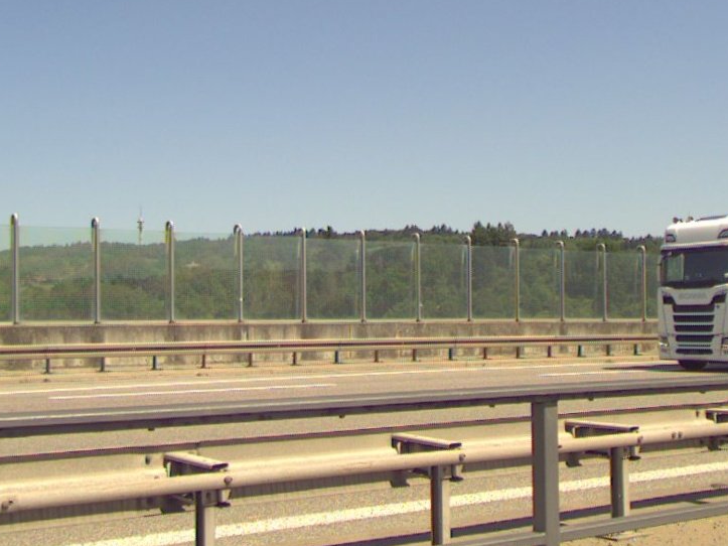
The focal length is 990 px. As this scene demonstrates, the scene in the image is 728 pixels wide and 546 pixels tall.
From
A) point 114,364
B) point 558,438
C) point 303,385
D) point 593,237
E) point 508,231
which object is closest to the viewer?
point 558,438

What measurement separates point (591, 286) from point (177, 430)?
25.3 m

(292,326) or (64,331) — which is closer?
(64,331)

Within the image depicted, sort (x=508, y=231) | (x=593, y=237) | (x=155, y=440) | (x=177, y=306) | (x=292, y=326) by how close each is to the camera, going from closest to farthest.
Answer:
(x=155, y=440) < (x=177, y=306) < (x=292, y=326) < (x=508, y=231) < (x=593, y=237)

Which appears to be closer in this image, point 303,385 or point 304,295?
point 303,385

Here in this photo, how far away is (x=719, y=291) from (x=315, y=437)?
18.7m

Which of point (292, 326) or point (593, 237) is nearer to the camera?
point (292, 326)

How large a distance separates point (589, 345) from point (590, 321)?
0.81m

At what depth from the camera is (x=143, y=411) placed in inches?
523

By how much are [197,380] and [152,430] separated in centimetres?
837

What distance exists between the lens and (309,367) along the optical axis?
24146 mm

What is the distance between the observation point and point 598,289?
113 ft

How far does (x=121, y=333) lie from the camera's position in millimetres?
24159

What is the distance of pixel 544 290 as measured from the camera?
109ft

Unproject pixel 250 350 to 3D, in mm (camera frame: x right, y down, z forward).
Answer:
(-2981, 1913, 25493)

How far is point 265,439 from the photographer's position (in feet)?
34.9

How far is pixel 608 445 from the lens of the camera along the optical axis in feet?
20.0

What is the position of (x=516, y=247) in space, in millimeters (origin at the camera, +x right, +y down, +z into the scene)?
(4782, -784, 32206)

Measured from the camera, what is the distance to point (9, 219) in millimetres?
22746

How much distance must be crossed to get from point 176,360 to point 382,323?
23.3 feet

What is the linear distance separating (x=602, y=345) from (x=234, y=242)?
13468mm

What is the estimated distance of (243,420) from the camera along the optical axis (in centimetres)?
1240

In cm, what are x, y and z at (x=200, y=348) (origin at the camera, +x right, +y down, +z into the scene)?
(-424, 188, 2538)
